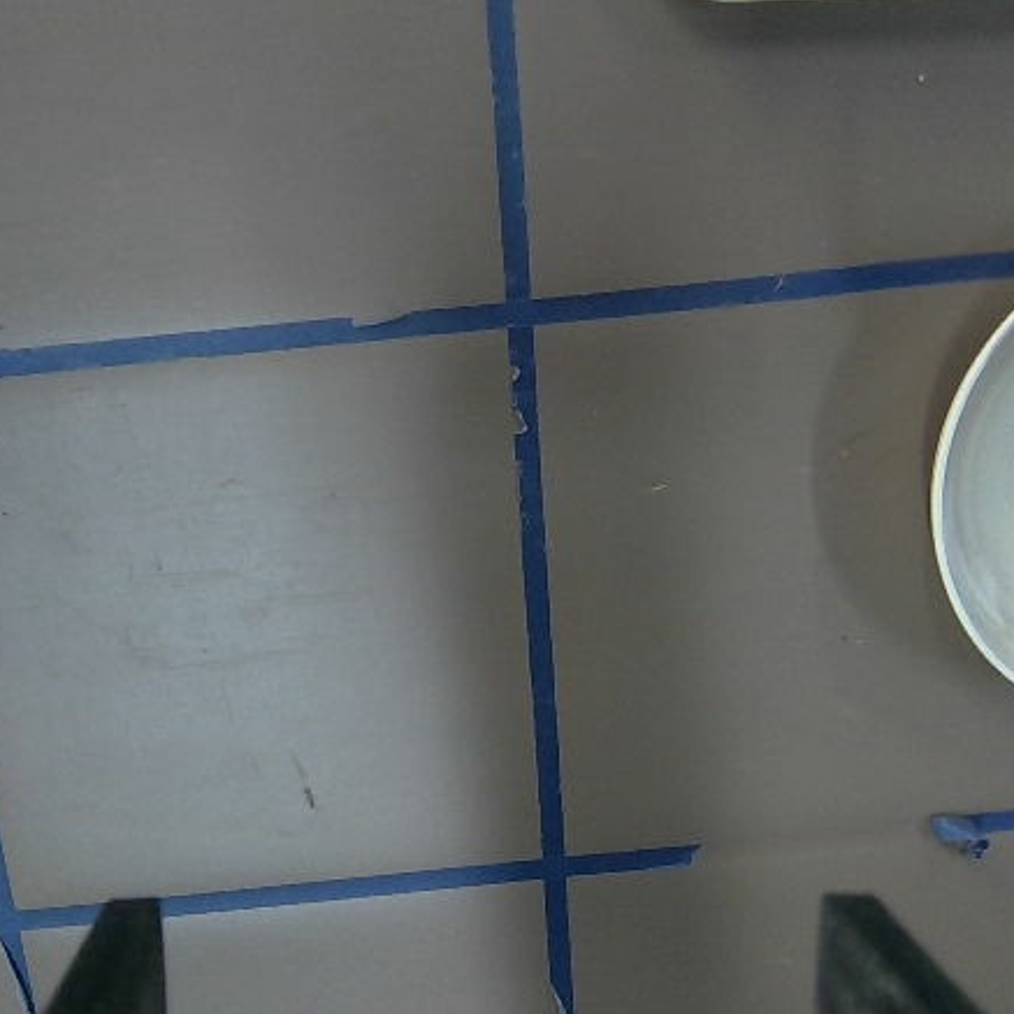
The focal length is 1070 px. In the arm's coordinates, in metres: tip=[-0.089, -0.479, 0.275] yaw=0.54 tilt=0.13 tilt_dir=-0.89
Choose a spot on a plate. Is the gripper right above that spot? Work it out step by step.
Plate: at (984, 555)
Spot straight below the gripper: (416, 521)
Error right in the picture ≈ 0.225 m
Error up in the picture ≈ -0.014 m
Picture right, in the arm's axes = (cos(yaw), sin(yaw)) = (cos(0.54), sin(0.54)) = (0.858, 0.514)
Picture up, in the arm's axes = (-sin(yaw), cos(yaw)) = (-0.514, 0.858)
Move = error right × picture right + error up × picture up = 0.225 × (0.858, 0.514) + (-0.014) × (-0.514, 0.858) = (0.200, 0.104) m
Target = tip + move = (-0.089, -0.479) + (0.200, 0.104) = (0.111, -0.375) m
Distance to move = √(0.200² + 0.104²) = 0.225 m
Lined up (within 0.02 m)? 0.225 ≥ 0.02, so no
